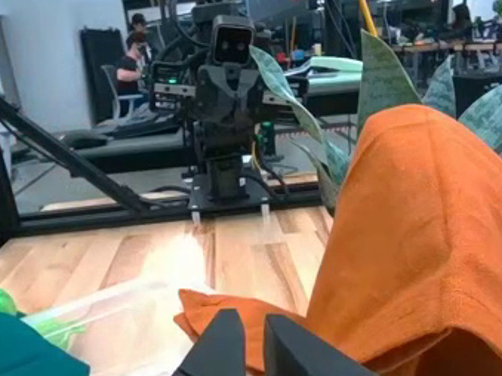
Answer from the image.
From the viewpoint of this photo, the orange cloth @ (418,307) is 17.0cm away.
Relative to the end effector, the orange cloth @ (418,307) falls on the right.
